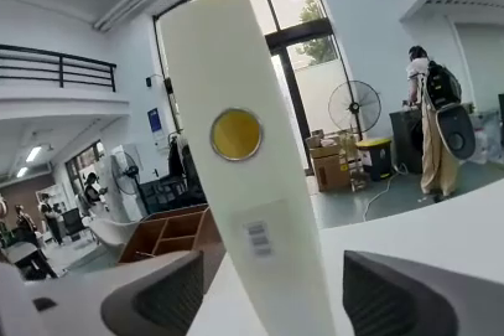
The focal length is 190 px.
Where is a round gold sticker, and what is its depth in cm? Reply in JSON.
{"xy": [238, 135], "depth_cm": 9.9}
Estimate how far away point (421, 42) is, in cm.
227.3
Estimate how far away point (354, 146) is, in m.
2.618
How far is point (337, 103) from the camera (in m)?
2.843
